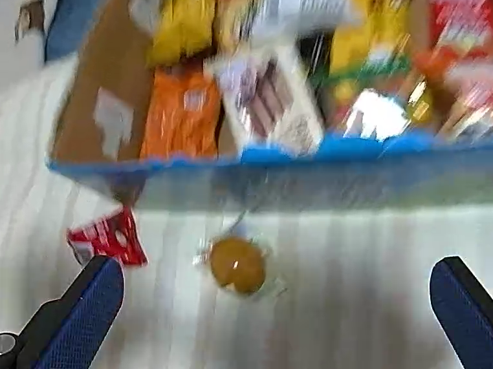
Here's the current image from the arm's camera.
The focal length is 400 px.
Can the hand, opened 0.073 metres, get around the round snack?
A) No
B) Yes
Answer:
B
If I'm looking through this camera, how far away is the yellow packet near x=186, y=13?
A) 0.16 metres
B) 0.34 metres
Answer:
B
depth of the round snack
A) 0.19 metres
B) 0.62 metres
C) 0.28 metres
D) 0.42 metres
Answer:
C
